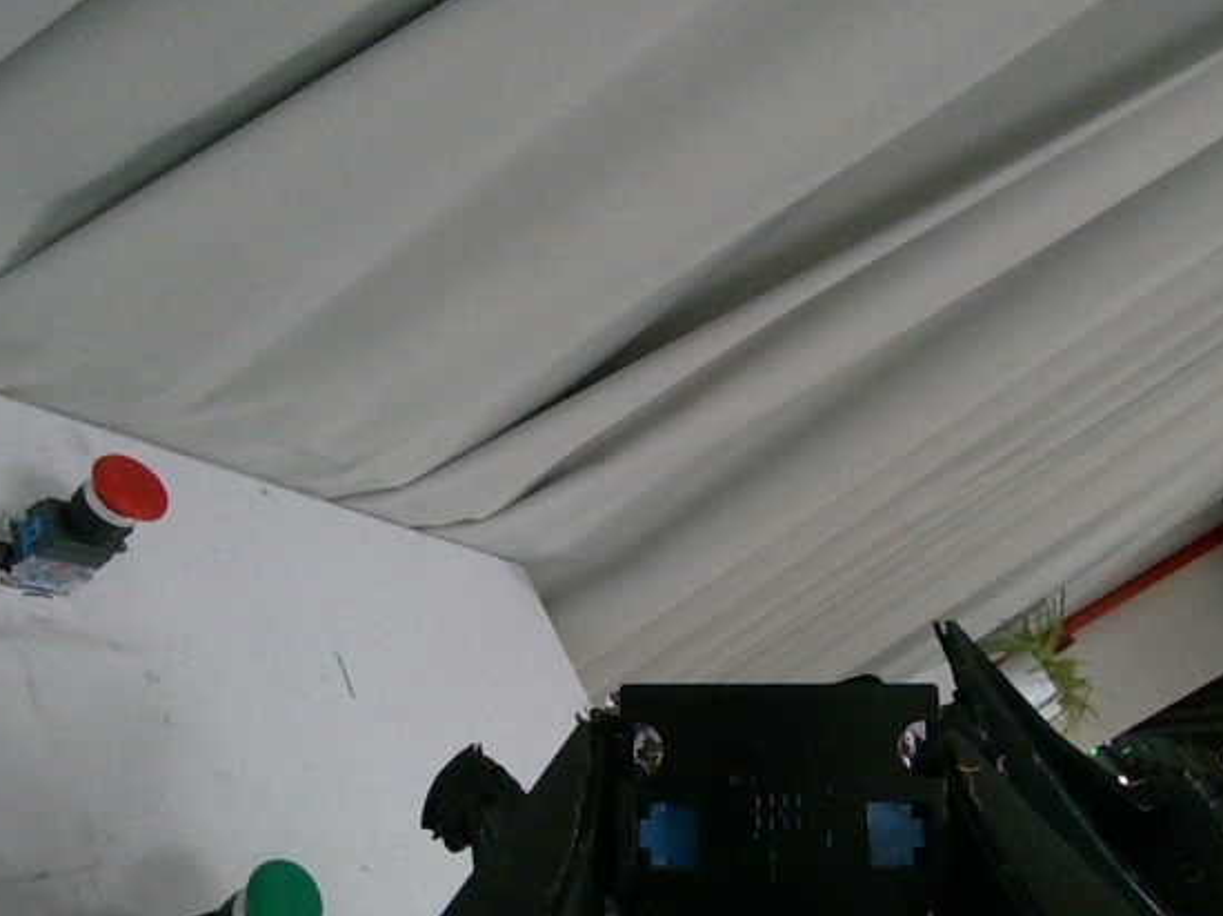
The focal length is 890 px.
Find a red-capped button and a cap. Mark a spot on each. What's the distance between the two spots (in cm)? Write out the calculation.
Red-capped button: at (125, 483), depth: about 41.7 cm
Cap: at (283, 894), depth: about 36.6 cm
Difference in the image plane: about 20.0 cm
Depth difference = 41.7 - 36.6 = 5.1 cm
Distance = sqrt(difference in the image plane^2 + depth difference^2) = sqrt(20.0^2 + 5.1^2) = 20.6 cm
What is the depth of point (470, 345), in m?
0.601
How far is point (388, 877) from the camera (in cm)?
54.5
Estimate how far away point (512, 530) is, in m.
0.893
